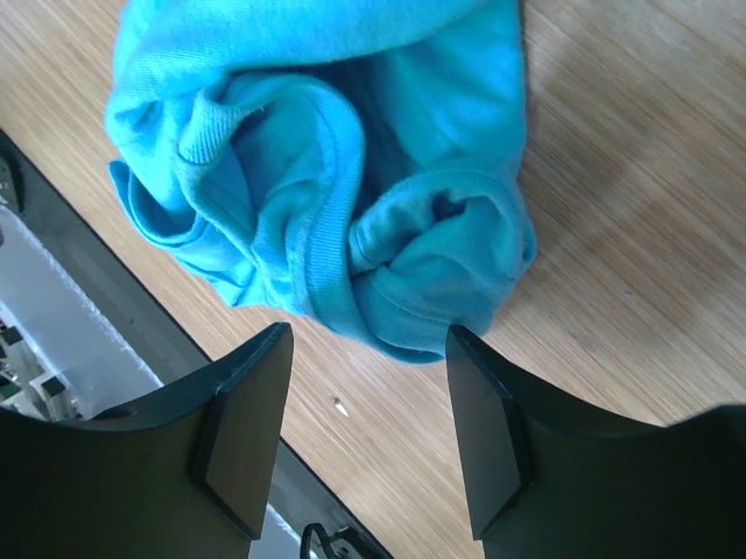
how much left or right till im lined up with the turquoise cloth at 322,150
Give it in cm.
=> left by 1.4cm
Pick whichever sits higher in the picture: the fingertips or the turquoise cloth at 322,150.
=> the turquoise cloth at 322,150
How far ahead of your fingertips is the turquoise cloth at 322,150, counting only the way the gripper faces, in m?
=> 0.042m
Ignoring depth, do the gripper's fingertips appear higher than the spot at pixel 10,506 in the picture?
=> yes
